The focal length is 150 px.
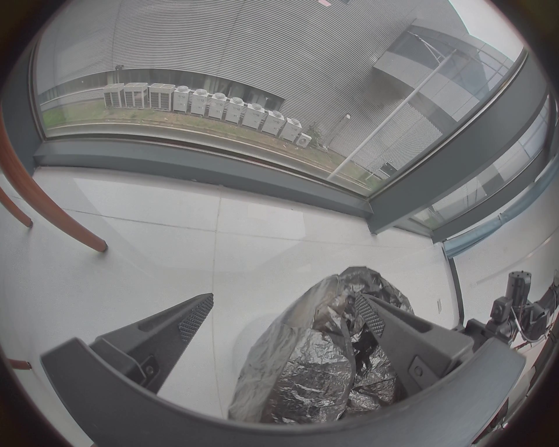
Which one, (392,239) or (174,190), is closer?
(174,190)

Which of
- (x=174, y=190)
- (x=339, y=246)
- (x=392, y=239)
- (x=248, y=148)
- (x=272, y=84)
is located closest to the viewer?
(x=272, y=84)

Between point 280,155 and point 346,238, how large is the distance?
38.6 cm

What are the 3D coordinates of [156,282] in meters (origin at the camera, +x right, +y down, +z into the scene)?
(-0.252, 0.121, 0.244)

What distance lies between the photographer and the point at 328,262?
0.463 meters

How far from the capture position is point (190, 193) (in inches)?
14.21

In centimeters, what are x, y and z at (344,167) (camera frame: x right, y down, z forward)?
(24.2, -21.0, 52.2)

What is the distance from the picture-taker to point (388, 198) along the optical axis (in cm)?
57.8

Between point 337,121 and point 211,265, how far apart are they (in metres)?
0.494

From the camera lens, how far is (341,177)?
0.569 meters

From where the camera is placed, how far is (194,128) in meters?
0.340

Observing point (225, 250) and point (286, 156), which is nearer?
point (225, 250)

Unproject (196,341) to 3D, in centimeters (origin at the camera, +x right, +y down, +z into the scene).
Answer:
(-16.5, 23.5, 23.0)

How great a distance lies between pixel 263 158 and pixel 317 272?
392mm

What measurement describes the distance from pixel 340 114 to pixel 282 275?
459 millimetres

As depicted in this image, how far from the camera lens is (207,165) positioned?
14.42 inches

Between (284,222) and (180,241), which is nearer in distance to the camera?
(180,241)

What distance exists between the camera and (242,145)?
41.5cm

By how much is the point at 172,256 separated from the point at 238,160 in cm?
31.4

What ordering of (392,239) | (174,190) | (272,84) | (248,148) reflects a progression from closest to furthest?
(272,84)
(174,190)
(248,148)
(392,239)

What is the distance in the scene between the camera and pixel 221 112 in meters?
0.316

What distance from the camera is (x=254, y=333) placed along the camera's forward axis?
284mm

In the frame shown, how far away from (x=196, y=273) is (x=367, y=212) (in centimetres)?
69.4
